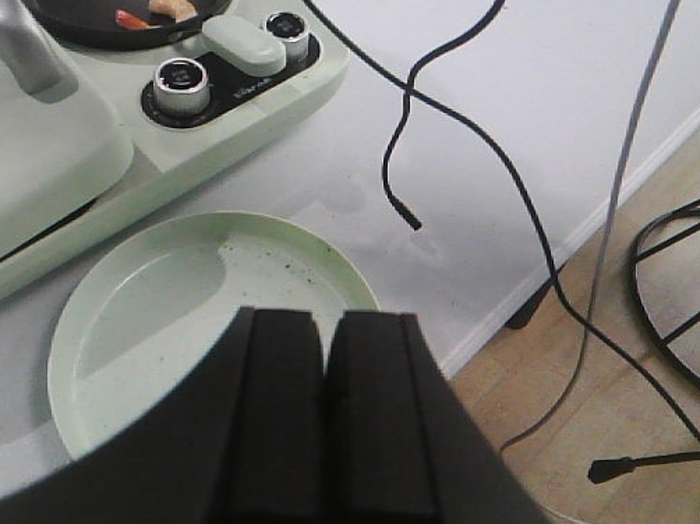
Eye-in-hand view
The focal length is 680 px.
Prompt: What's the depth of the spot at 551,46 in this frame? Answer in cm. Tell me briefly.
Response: Looking through the camera, the spot at 551,46 is about 59.3 cm away.

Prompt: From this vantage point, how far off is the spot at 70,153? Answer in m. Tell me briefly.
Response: The camera is separated from the spot at 70,153 by 0.337 m.

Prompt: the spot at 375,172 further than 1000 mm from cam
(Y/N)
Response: N

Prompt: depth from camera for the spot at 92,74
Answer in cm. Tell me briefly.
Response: The spot at 92,74 sits 42.4 cm from the camera.

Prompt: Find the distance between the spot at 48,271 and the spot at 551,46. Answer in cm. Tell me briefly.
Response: The real-world distance between the spot at 48,271 and the spot at 551,46 is approximately 44.9 cm.

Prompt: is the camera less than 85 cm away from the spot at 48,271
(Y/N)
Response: Y

